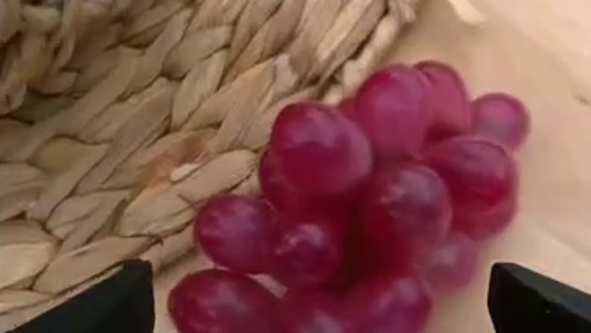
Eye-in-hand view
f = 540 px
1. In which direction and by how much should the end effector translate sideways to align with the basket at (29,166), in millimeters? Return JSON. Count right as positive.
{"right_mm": -92}
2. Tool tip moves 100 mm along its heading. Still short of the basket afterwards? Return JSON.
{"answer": false}
